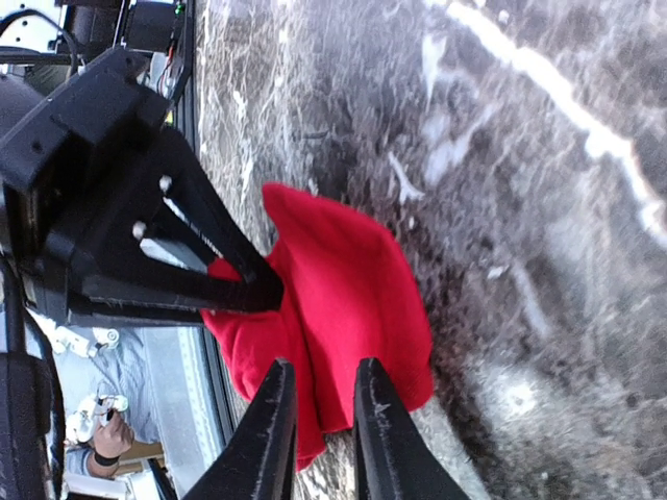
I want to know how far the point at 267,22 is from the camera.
About 16.8 cm.
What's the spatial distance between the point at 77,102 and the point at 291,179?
About 9.2 cm.
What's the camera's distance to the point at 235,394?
About 21.8 cm.
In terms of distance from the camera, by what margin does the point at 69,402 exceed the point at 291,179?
About 58.7 cm.
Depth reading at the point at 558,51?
About 5.7 cm.
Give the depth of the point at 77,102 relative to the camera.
About 7.2 cm.
